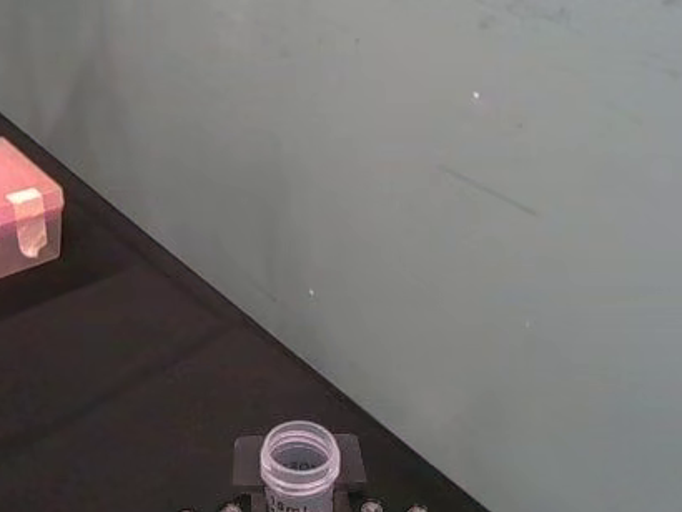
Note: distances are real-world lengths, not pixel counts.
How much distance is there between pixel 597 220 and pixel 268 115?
0.42 metres

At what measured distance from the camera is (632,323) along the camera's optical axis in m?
0.65

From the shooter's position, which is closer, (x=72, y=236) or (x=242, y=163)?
(x=72, y=236)

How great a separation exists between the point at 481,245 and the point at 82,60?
2.493ft

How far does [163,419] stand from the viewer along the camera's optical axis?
361 millimetres

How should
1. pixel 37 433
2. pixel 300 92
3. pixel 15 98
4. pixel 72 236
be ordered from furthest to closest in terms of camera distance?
pixel 15 98, pixel 300 92, pixel 72 236, pixel 37 433

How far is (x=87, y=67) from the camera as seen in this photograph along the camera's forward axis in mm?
1068

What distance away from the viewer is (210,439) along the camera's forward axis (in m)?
0.36

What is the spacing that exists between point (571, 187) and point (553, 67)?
0.11 meters

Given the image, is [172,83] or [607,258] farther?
[172,83]

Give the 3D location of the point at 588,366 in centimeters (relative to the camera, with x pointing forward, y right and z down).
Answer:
(69.2, 24.5, 11.0)

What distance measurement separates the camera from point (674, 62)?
21.43 inches

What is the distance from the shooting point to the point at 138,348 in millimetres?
394

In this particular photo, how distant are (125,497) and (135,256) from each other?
0.18 metres

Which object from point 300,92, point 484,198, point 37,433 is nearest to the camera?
point 37,433

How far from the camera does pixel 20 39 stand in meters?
1.18

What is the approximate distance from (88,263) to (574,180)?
44.1cm

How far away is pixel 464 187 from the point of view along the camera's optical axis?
0.70m

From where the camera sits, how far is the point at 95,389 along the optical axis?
0.36 metres

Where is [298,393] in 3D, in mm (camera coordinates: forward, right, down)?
(396, -26, 82)

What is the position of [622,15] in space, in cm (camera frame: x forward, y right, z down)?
(55.5, 23.0, -19.8)

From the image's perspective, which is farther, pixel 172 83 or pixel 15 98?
pixel 15 98

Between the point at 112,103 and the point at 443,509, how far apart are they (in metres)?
0.91
